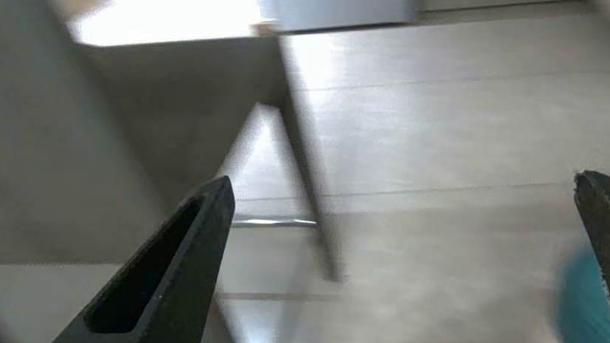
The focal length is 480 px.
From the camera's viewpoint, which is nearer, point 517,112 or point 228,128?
point 228,128

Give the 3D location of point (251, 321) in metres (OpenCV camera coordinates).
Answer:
(-0.109, 0.314, 1.003)

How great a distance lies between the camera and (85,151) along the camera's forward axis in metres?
0.35

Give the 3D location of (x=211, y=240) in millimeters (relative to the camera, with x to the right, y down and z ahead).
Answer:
(-20, 15, 108)

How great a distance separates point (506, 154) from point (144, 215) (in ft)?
3.67

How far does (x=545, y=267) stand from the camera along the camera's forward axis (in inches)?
37.67

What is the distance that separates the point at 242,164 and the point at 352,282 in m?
0.59

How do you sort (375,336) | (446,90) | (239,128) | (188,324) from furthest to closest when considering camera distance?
1. (446,90)
2. (375,336)
3. (239,128)
4. (188,324)

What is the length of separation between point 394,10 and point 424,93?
1.971 feet

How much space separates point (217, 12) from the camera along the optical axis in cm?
252.2

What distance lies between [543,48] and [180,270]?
1.91 meters

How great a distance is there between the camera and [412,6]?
6.636 feet

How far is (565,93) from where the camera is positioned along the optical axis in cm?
146.3

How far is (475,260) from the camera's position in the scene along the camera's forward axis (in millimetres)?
1007

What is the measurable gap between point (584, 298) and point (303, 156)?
0.61m

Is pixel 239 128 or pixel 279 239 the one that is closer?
pixel 239 128

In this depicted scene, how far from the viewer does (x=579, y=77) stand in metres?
1.52

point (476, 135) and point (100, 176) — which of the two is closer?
point (100, 176)

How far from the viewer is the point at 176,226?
0.11 metres

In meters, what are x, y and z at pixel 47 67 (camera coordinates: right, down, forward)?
(-0.154, -0.062, 0.318)

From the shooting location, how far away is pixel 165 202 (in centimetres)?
40.5

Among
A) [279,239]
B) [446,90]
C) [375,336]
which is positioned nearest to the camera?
[375,336]

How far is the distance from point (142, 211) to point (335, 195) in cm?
90.9
